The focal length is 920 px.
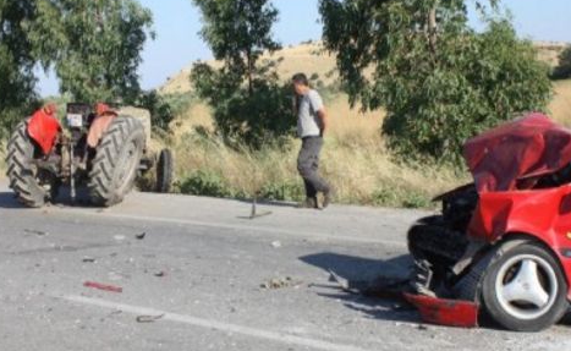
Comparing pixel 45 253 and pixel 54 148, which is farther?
pixel 54 148

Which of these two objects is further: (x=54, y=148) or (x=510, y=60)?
(x=510, y=60)

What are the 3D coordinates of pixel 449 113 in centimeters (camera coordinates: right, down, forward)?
(288, -109, 1622)

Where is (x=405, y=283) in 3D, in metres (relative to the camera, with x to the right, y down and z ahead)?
(0.97, 0.87, 7.47)

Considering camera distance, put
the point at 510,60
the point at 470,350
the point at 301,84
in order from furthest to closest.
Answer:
the point at 510,60
the point at 301,84
the point at 470,350

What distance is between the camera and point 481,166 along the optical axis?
6610 millimetres

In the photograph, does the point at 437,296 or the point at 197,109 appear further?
the point at 197,109

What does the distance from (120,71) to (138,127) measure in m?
7.78

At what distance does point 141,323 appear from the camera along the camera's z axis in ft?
21.7

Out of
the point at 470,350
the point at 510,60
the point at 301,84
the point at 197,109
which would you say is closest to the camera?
the point at 470,350

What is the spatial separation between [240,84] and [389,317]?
553 inches

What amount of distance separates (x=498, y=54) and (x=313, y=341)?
11.3 metres

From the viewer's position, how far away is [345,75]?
18.3m

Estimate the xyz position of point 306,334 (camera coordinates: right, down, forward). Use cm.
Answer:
(14, 108, 623)

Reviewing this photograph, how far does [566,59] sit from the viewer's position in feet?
113

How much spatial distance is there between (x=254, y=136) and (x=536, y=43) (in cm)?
611

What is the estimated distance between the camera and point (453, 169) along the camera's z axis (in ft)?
48.6

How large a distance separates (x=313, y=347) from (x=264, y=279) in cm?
211

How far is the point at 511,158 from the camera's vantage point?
644 centimetres

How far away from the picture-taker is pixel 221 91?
20024 mm

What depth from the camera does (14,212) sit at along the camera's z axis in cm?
1277

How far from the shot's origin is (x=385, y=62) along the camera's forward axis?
17.0m

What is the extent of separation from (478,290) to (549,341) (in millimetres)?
556
